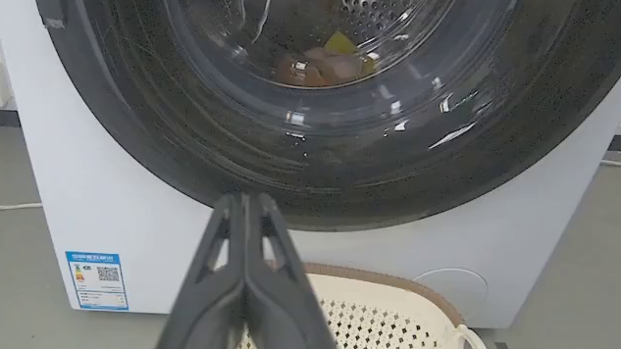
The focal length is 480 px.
**What distance separates the point at column 507, row 300 from the point at column 475, row 347 in cm?**
~19.4 cm

**Let me know the depth of the point at column 330, row 85. (Unit: cm)**
~51.1 cm

**From where this photo was taken, how far away is the point at column 349, row 72 in cm?**
~50.4 cm

**how far away is the point at column 90, row 204 from the point at column 349, row 72
(Unit: cm)**
~32.8 cm

**If I drew a straight line from the point at column 330, row 85 to the point at column 154, row 282, how long would it be in cm?**
~34.1 cm

**Depth estimate for the point at column 507, row 300, please. (Unit: cm)**
~66.5 cm

